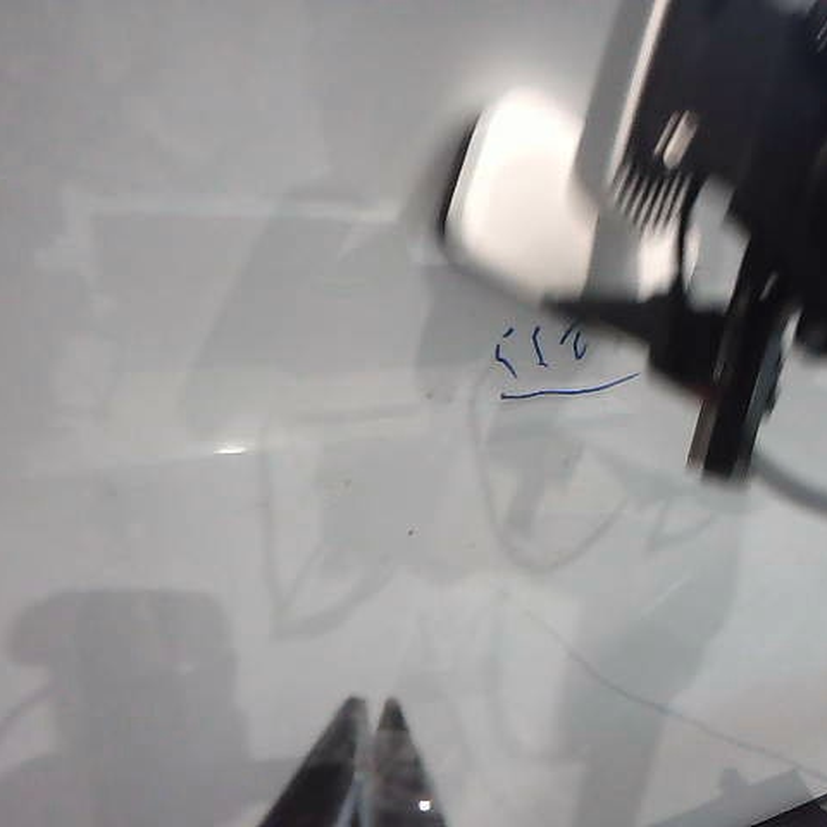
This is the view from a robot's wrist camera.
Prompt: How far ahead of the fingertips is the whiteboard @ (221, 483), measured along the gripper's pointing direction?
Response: Roughly 21.1 centimeters ahead of the tips.

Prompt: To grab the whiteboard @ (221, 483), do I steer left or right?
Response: Hmm, left.

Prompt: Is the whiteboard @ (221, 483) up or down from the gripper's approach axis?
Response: Move down.

